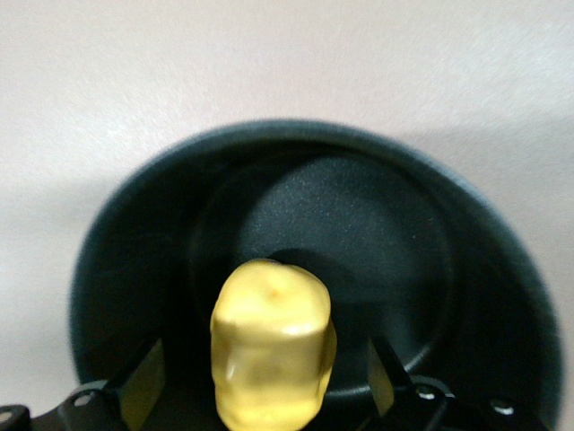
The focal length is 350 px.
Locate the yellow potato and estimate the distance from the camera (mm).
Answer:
(273, 355), 148 mm

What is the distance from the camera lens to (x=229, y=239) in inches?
8.01

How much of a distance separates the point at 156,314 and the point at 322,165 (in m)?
0.12

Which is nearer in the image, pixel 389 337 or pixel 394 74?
pixel 394 74

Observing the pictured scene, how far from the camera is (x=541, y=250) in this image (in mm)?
176

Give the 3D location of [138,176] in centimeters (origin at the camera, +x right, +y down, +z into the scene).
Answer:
(-5.0, -1.3, 11.4)

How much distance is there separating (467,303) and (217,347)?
0.12 metres

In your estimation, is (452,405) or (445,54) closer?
(452,405)

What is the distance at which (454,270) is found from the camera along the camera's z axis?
182 mm

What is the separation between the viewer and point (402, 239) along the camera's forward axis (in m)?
0.18

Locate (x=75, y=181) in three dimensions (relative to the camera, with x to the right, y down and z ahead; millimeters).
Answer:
(-136, -22, 219)

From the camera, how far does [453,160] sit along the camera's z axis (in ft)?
0.57

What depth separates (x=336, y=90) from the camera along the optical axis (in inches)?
7.02

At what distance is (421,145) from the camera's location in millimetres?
176

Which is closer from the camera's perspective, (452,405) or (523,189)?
(452,405)

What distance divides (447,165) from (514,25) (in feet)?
0.22

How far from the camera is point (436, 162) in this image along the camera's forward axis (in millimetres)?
176

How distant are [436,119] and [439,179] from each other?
42mm
